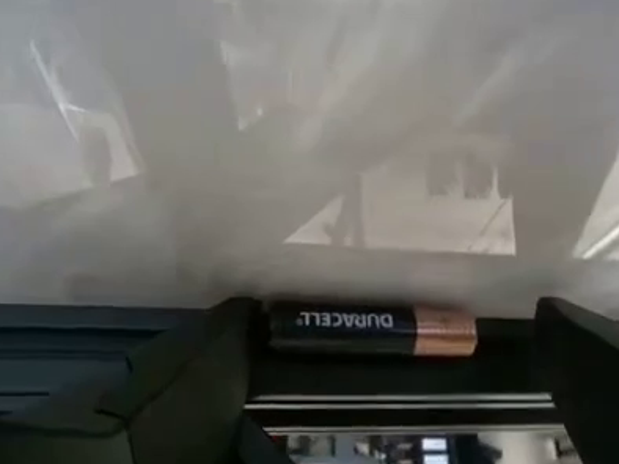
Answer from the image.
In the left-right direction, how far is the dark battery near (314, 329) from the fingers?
0.5 inches to the left to line up with the dark battery near (314, 329).
